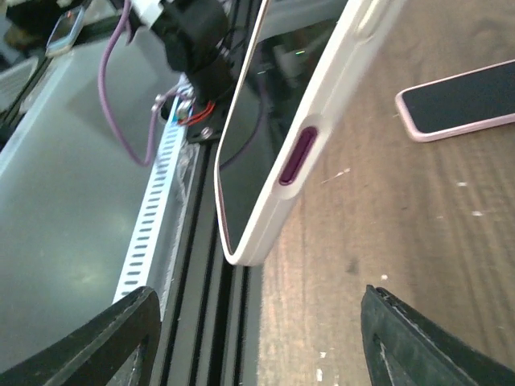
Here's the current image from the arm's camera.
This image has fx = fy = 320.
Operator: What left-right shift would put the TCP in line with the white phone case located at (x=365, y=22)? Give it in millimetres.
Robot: 22 mm right
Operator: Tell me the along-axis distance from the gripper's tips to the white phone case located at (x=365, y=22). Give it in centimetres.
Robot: 0.5 cm
